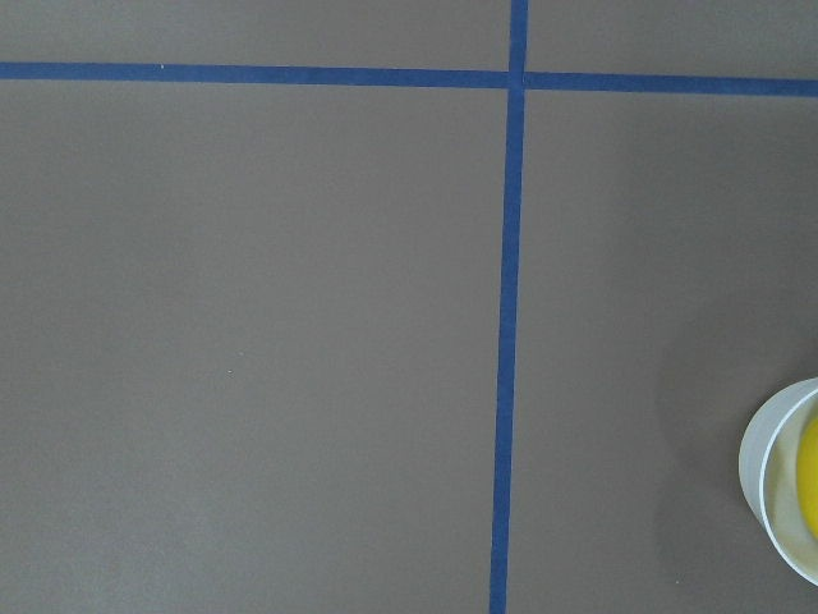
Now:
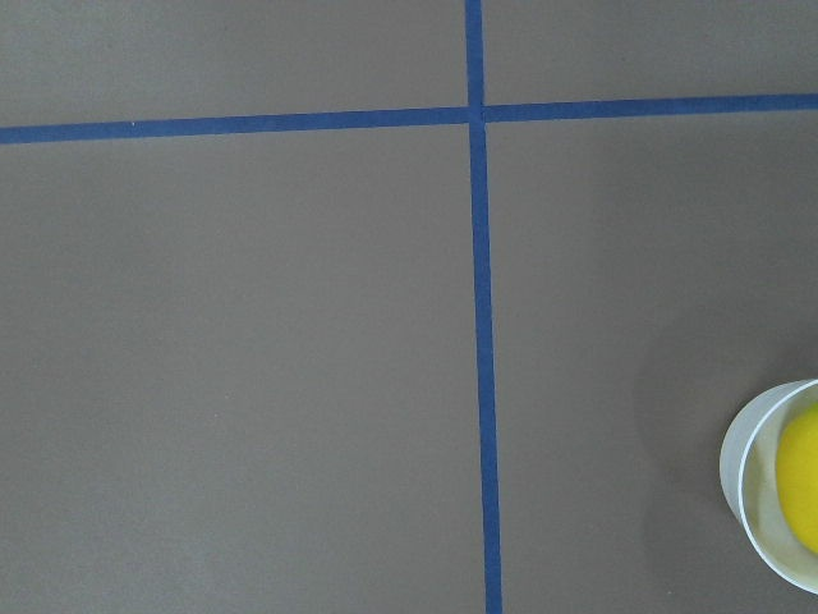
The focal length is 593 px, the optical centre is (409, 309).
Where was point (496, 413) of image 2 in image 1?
[514, 389]
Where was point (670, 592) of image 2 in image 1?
[677, 582]
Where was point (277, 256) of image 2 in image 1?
[302, 213]
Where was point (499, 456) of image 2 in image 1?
[513, 432]
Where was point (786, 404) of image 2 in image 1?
[811, 400]
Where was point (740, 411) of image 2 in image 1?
[763, 404]
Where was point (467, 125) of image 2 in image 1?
[506, 91]
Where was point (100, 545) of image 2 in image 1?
[103, 495]
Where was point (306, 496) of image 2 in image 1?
[314, 460]
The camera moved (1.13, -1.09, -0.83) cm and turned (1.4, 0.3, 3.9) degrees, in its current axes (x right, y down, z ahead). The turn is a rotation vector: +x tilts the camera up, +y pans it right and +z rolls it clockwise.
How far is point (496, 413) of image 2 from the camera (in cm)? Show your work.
Same point in image 1: (514, 389)
Lens distortion: small
Without the rotation = (514, 389) rotated by (-1.4, -0.3, -3.9) degrees = (517, 396)
Disparity in x = 517 - 496 = 21 px
Pixels from centre = 517 - 409 = 108 px
Depth = (focal length * move right - pixels from centre * move ahead) / disparity = (593 * 1.13 - 108 * (-0.83)) / 21 = (670.09 - (-89.64)) / 21 = 759.73 / 21 = 36.2 cm
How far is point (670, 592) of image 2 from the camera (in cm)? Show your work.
Same point in image 1: (677, 582)
Lens distortion: small
Without the rotation = (677, 582) rotated by (-1.4, -0.3, -3.9) degrees = (695, 580)
Disparity in x = 695 - 670 = 25 px
Pixels from centre = 695 - 409 = 286 px
Depth = (focal length * move right - pixels from centre * move ahead) / disparity = (593 * 1.13 - 286 * (-0.83)) / 25 = (670.09 - (-237.38)) / 25 = 907.47 / 25 = 36.3 cm
